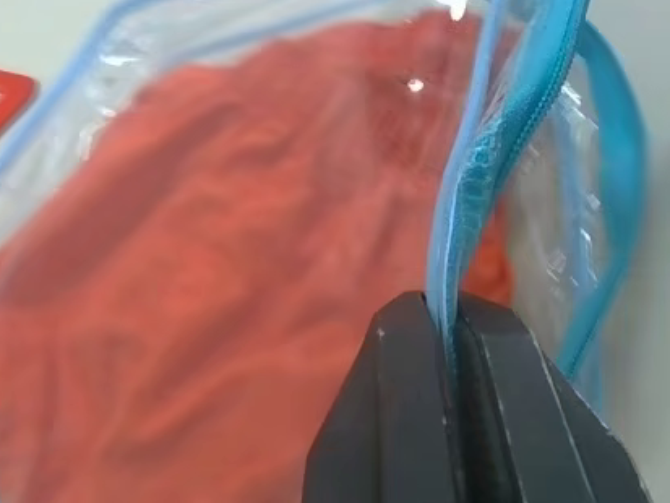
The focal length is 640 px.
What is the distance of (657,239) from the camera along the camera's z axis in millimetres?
177

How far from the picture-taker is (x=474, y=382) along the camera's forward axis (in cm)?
7.0

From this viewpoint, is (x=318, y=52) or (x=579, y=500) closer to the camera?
(x=579, y=500)

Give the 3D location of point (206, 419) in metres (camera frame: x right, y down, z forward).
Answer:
(-0.032, 0.042, 0.162)

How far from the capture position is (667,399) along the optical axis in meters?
0.152

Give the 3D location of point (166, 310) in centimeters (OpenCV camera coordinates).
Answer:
(-4.7, 1.7, 18.2)

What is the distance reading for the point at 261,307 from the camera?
0.576ft

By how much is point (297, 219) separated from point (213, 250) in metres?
0.026

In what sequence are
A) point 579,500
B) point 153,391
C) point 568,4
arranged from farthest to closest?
point 153,391
point 568,4
point 579,500

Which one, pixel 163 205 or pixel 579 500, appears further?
pixel 163 205

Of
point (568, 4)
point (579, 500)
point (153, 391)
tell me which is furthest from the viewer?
point (153, 391)

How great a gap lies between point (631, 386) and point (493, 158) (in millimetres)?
94

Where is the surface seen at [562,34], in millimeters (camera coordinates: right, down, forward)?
(38, -36, 106)

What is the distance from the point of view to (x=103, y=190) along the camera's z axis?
21.3 centimetres

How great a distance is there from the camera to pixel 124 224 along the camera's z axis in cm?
20.6

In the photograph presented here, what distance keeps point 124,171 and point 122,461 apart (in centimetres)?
9.7

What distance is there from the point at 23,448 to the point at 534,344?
0.494ft

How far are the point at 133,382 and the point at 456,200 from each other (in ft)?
0.377

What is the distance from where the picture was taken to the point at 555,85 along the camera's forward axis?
0.333ft

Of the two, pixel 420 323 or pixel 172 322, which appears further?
pixel 172 322

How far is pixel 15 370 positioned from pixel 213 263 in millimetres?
63

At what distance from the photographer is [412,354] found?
71 millimetres

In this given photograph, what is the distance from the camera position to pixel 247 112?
21.6cm
